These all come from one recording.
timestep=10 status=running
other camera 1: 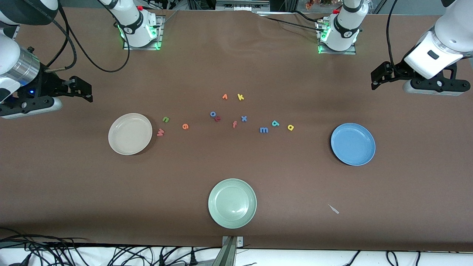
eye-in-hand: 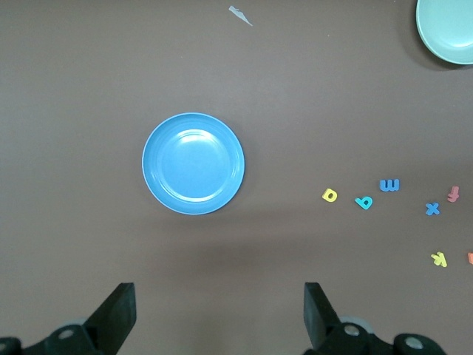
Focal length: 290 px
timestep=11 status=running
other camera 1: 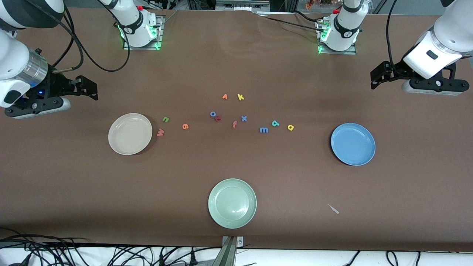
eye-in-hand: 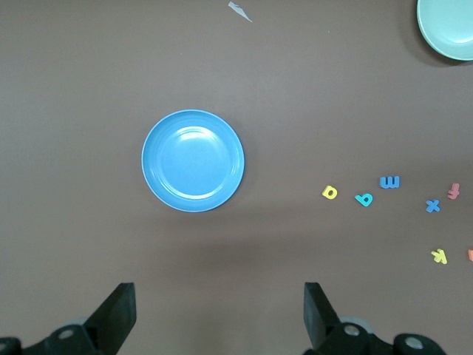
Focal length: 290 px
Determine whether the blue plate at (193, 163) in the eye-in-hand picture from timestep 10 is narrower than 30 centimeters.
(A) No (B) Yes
B
